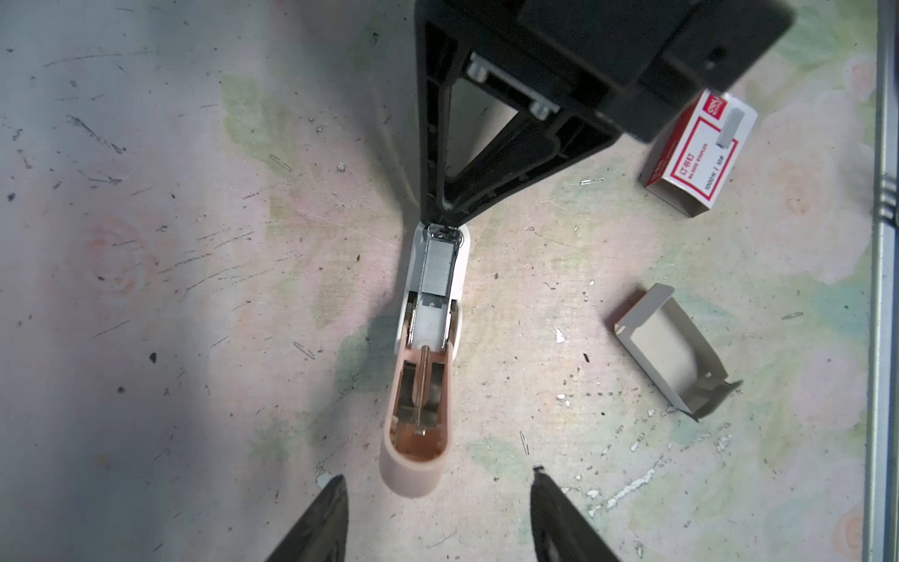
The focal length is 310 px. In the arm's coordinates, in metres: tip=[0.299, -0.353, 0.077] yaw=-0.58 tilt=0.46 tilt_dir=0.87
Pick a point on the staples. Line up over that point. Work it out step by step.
Staples: at (439, 269)
Where the gripper would land: (426, 412)
Error right in the image: about 0.005 m
Error up in the image: about 0.067 m
Image right, in the arm's axes = (cos(yaw), sin(yaw)) = (cos(-0.58), sin(-0.58)) = (0.836, -0.548)
Image up, in the arm's axes = (-sin(yaw), cos(yaw)) = (0.548, 0.836)
Move = error right * image right + error up * image up = 0.005 * (0.836, -0.548) + 0.067 * (0.548, 0.836) = (0.041, 0.053) m
Target = tip + move = (0.299, -0.353) + (0.041, 0.053) = (0.340, -0.300) m
Distance to move = sqrt(0.041^2 + 0.053^2) = 0.067 m
Lined up before the move (within 0.02 m)? 0.067 >= 0.02, so no
